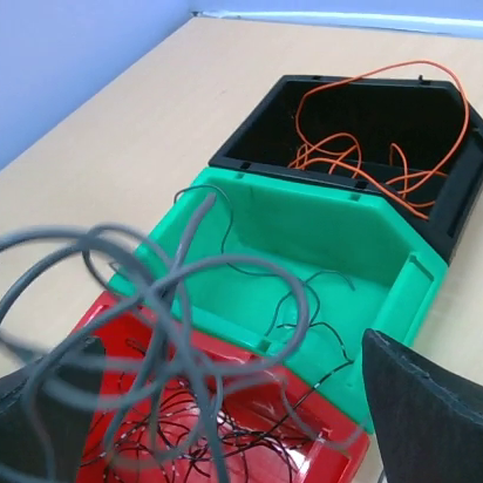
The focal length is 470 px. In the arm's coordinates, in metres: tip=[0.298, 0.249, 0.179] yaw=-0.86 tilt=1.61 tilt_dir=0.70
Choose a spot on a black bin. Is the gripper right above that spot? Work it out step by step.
Black bin: at (413, 114)
Where the gripper would land: (302, 468)
Error right in the picture ≈ 0.111 m
Error up in the picture ≈ 0.237 m
Picture right, in the arm's axes = (cos(yaw), sin(yaw)) = (cos(-0.86), sin(-0.86)) = (0.652, -0.758)
Picture up, in the arm's axes = (-sin(yaw), cos(yaw)) = (0.758, 0.652)
Move = error right * picture right + error up * picture up = 0.111 * (0.652, -0.758) + 0.237 * (0.758, 0.652) = (0.252, 0.070) m
Goal = tip + move = (0.298, 0.249) + (0.252, 0.070) = (0.550, 0.319) m
Length of the move = sqrt(0.252^2 + 0.070^2) = 0.262 m
Lined up (within 0.02 m)? 0.262 >= 0.02, so no
